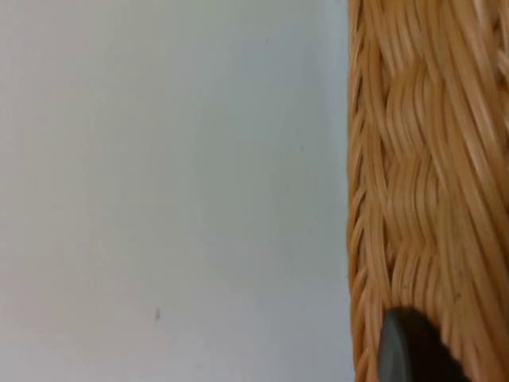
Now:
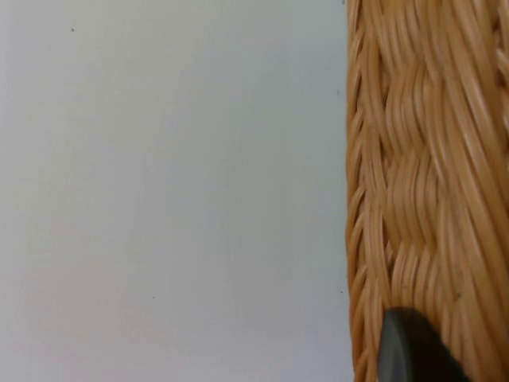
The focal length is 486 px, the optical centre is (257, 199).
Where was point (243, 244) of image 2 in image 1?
out of view
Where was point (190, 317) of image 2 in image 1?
out of view
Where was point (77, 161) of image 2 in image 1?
out of view
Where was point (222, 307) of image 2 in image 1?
out of view
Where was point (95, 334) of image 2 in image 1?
out of view
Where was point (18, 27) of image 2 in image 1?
out of view
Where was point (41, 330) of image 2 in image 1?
out of view
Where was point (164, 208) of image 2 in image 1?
out of view
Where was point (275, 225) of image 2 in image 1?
out of view
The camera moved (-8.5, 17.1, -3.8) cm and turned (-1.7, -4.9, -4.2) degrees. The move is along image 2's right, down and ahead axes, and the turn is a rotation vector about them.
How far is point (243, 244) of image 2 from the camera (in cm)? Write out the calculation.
Same point in image 1: out of view, so can't triangulate
Estimated depth ≈ 26.5 cm
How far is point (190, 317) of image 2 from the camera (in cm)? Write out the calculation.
Same point in image 1: out of view, so can't triangulate
Estimated depth ≈ 24.8 cm
